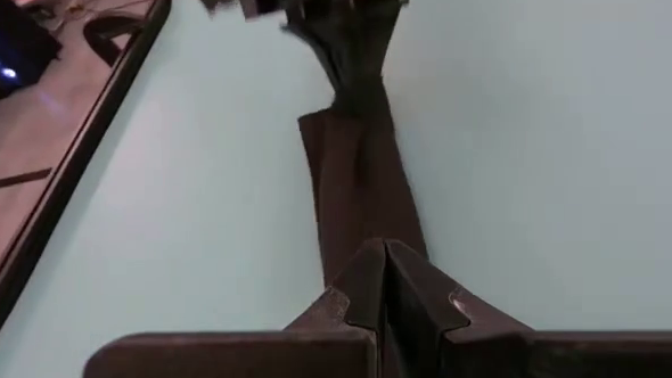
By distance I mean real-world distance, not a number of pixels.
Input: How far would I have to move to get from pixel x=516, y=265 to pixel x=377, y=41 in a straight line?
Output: That's roughly 16.1 centimetres.
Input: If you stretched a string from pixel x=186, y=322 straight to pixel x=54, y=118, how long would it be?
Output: Approximately 279.4 centimetres.
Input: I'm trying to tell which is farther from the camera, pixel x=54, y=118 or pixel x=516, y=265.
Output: Pixel x=54, y=118 is farther.
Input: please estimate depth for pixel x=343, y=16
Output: About 21.8 centimetres from the camera.
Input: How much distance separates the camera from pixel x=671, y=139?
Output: Pixel x=671, y=139 sits about 20.9 centimetres away.
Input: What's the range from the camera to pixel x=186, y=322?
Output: Around 25.5 centimetres.
